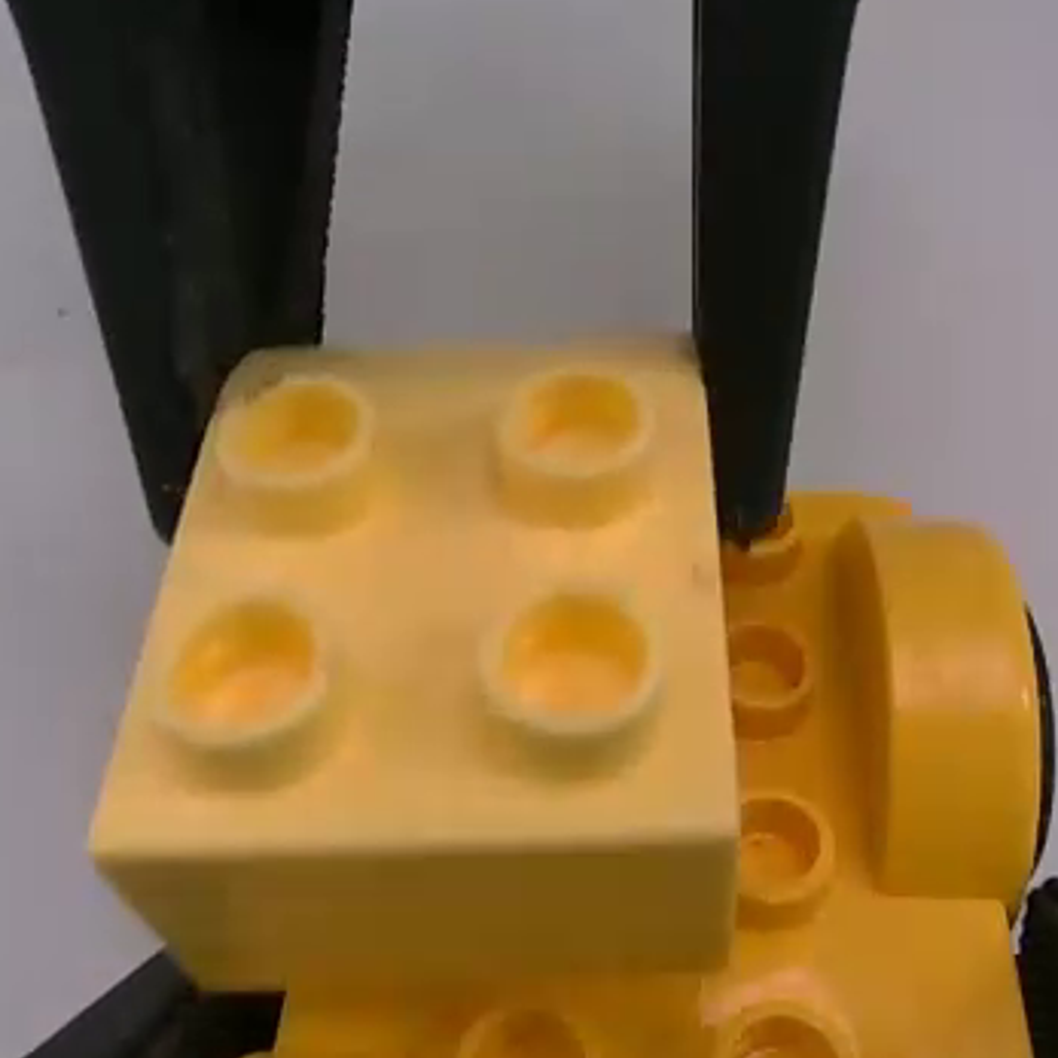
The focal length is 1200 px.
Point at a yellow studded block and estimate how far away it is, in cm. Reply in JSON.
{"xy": [425, 742], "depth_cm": 6.4}
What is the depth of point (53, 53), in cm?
7.3
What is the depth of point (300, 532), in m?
0.073
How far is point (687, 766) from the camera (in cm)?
6.3
